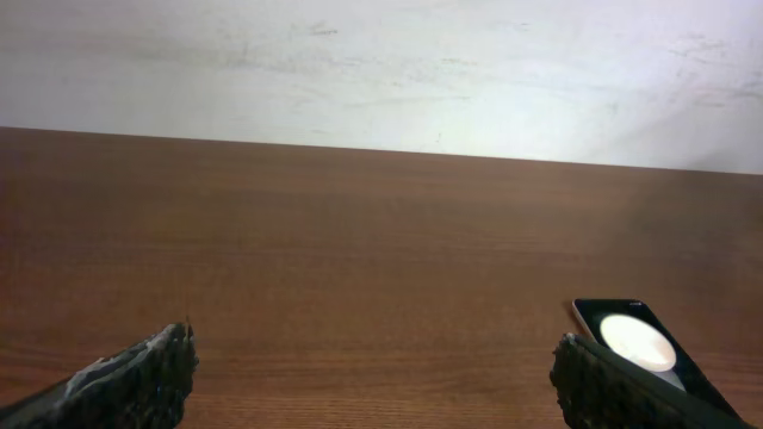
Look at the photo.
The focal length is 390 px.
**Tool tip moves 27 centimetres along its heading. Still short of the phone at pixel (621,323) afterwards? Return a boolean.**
false

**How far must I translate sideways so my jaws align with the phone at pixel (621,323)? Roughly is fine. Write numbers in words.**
right twenty-one centimetres

